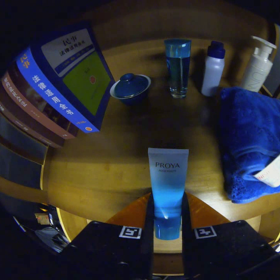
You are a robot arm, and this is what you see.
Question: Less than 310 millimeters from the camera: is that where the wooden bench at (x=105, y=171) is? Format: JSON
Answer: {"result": true}

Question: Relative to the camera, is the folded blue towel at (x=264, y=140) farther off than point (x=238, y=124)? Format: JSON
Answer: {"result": false}

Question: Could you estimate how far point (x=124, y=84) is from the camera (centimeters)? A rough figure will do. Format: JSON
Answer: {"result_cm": 21}

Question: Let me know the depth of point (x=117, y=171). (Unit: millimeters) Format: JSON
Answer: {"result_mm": 185}

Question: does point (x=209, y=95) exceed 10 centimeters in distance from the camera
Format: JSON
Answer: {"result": true}

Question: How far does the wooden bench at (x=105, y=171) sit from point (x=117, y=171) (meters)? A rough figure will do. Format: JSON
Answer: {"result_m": 0.02}

